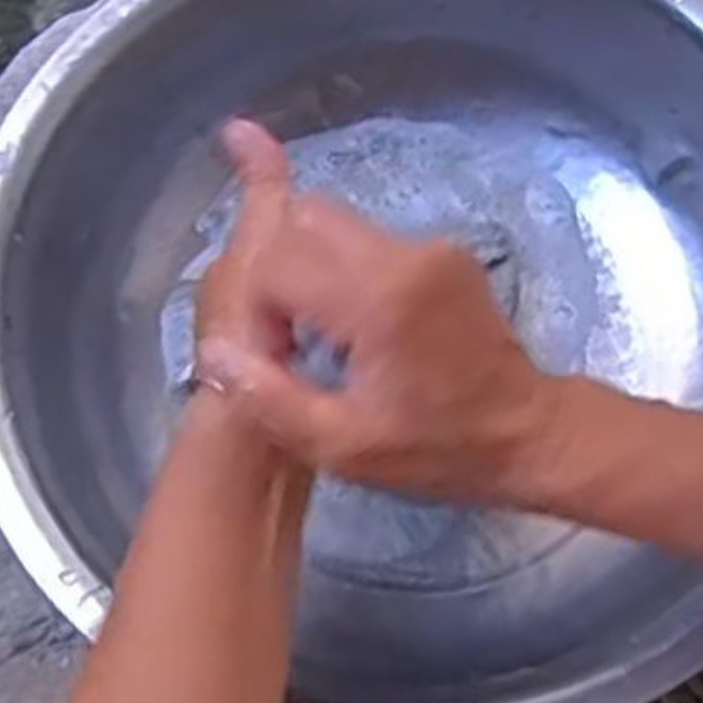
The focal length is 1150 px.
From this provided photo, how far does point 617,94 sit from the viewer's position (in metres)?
0.543

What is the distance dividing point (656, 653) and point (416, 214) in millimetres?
254

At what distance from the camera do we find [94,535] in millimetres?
464

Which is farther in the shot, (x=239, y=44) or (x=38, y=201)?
(x=239, y=44)

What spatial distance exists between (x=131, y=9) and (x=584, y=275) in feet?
0.822

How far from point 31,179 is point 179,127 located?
0.085 metres

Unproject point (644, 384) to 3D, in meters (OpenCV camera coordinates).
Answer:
(0.139, 0.015, 0.540)

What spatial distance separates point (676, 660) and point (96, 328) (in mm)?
280

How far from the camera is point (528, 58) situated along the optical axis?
1.822 ft

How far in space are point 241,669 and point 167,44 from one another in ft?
0.939

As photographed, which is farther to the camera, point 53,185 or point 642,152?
point 642,152

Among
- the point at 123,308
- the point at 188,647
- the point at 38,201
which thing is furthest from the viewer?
the point at 123,308

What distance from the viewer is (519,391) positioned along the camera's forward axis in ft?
1.190

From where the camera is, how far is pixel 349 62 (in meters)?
0.576

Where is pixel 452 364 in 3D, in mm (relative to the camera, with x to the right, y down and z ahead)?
(31, 4, 350)

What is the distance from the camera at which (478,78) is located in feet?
1.883

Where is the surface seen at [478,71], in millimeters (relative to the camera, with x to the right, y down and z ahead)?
(64, -142, 571)

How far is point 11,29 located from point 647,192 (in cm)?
134.5

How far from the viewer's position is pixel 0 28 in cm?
167.5

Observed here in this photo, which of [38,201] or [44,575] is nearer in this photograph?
[44,575]

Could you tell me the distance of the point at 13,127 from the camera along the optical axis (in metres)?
0.482

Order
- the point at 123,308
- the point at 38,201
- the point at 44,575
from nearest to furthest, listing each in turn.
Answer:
the point at 44,575
the point at 38,201
the point at 123,308

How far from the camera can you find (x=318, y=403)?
0.351 m
